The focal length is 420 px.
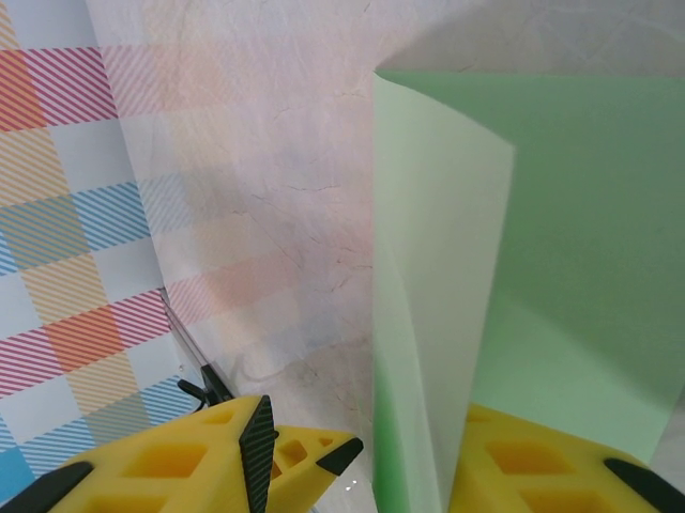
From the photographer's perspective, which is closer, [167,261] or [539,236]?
[539,236]

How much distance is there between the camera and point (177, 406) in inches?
29.81

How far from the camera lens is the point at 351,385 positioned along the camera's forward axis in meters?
0.207

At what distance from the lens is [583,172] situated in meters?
0.087

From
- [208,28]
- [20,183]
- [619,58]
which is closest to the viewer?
[619,58]

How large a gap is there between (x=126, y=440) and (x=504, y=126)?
0.101 m

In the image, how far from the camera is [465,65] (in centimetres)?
10.2

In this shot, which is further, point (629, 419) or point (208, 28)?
point (208, 28)

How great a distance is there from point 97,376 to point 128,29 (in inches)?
20.86

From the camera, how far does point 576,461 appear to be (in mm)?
61

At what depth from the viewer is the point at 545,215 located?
0.319 ft

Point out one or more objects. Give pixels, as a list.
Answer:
- paper [438, 266]

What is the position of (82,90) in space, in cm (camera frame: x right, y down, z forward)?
(-32.5, -21.5, 53.2)

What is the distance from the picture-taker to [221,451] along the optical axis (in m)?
0.066

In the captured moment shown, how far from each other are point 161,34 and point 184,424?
0.964 ft

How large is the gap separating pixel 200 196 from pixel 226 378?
22.0 centimetres

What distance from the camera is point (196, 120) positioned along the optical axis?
0.279 m

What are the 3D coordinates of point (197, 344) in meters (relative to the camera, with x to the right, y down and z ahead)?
(-0.180, 0.112, 0.541)
